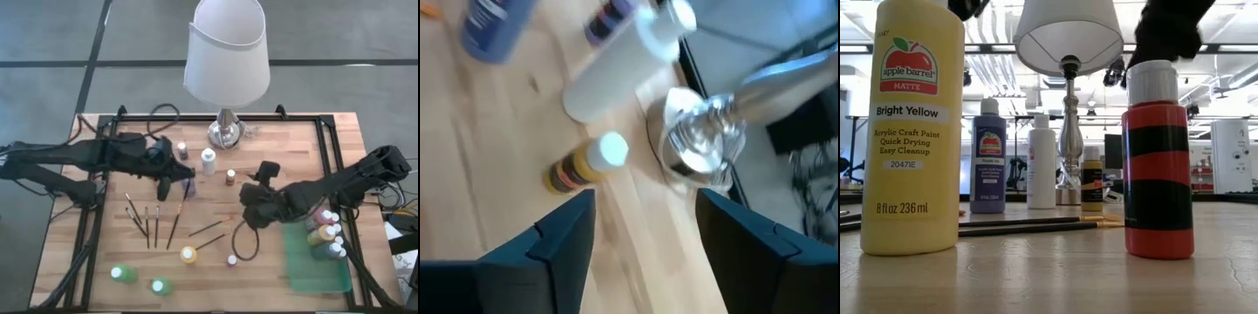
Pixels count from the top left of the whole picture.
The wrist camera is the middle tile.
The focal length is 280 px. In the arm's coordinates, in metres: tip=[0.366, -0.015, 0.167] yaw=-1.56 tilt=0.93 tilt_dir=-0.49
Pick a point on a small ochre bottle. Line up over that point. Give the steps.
Small ochre bottle: pixel (582, 167)
Where the gripper would land: (524, 247)
Error right in the image ≈ 0.018 m
Error up in the image ≈ 0.056 m
Image right, in the arm's axes = (cos(yaw), sin(yaw)) = (cos(-1.56), sin(-1.56)) = (0.011, -1.000)
Image up, in the arm's axes = (-sin(yaw), cos(yaw)) = (1.000, 0.011)
Move = error right * image right + error up * image up = 0.018 * (0.011, -1.000) + 0.056 * (1.000, 0.011) = (0.056, -0.017) m
Goal = tip + move = (0.366, -0.015) + (0.056, -0.017) = (0.422, -0.032) m
Distance to move = sqrt(0.056^2 + (-0.017)^2) = 0.059 m
Lined up before moving (within 0.02 m)? 0.059 >= 0.02, so no
